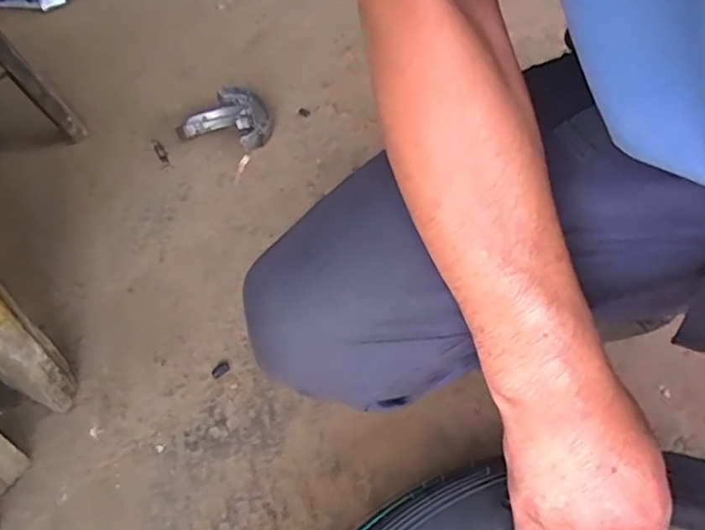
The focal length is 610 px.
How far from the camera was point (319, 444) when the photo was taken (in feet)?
1.955

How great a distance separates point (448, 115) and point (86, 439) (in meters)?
0.497

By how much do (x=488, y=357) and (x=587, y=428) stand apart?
0.212 feet

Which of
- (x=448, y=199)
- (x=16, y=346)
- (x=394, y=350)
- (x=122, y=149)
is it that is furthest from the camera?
(x=122, y=149)

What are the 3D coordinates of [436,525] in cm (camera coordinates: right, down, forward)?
(5.8, 18.0, 42.4)

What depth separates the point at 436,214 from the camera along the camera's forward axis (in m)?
0.348

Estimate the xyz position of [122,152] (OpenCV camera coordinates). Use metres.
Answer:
(-0.418, -0.204, 1.083)

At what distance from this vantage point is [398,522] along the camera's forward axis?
0.431 meters

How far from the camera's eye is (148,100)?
117.5cm

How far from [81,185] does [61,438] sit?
0.535 meters

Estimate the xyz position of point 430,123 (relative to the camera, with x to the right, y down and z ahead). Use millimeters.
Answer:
(43, -78, 337)

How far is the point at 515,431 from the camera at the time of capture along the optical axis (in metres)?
0.367

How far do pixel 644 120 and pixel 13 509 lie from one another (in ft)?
2.029

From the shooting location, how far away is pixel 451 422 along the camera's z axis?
606 millimetres

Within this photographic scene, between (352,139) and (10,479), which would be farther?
(352,139)

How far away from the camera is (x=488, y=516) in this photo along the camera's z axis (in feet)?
1.379

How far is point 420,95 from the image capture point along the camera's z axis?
333 mm

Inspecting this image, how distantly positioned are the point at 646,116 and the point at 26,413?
2.049ft

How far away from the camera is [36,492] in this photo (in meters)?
0.580

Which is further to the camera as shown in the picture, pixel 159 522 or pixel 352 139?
pixel 352 139

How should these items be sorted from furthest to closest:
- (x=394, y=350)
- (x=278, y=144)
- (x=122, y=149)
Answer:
1. (x=122, y=149)
2. (x=278, y=144)
3. (x=394, y=350)

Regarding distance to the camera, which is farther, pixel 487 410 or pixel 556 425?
pixel 487 410

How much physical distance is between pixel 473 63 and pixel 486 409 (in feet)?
1.271
